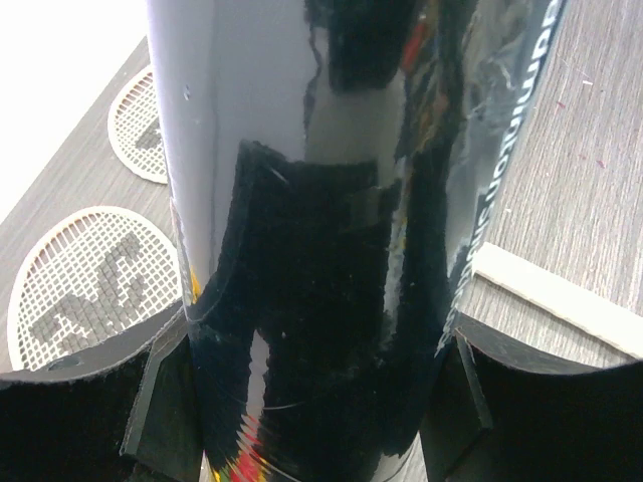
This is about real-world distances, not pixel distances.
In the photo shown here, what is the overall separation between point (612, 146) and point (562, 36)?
145 millimetres

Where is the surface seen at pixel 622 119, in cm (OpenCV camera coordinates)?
(26.9, -11.1, 35.0)

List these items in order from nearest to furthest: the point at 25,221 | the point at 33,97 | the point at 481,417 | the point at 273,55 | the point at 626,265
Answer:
the point at 273,55 → the point at 481,417 → the point at 626,265 → the point at 25,221 → the point at 33,97

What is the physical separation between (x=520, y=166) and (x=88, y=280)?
0.450 meters

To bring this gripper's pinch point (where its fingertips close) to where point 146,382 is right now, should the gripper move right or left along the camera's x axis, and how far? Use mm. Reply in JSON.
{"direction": "left", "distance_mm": 32}

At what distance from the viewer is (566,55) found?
15.53 inches

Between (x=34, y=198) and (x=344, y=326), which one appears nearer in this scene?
(x=344, y=326)

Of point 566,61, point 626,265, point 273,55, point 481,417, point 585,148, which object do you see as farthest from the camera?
point 566,61

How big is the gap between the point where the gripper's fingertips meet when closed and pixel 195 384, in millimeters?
57

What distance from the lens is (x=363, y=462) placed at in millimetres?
90

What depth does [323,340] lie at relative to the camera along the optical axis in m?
0.069

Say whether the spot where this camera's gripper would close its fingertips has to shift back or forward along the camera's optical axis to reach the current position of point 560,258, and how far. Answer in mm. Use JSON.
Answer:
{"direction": "forward", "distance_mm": 164}

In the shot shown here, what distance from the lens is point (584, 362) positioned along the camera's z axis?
0.912ft

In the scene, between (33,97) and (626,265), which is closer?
(626,265)

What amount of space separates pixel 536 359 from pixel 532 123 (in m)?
0.363

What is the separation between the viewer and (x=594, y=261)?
0.306 meters

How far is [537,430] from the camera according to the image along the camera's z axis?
5.7cm

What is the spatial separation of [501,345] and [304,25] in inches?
2.92

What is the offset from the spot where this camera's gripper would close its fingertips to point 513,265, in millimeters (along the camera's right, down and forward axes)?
(151, -1, 153)

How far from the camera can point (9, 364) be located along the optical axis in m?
0.405

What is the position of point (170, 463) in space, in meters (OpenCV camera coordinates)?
(-0.035, 0.051, 0.090)

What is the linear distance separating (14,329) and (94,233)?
12.9 cm

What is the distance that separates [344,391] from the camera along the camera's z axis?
0.076 m

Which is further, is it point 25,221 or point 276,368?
point 25,221

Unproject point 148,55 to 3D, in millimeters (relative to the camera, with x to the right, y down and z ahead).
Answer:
(-262, -281, 586)

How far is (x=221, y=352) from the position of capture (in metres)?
0.080

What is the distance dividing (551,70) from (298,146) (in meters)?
0.439
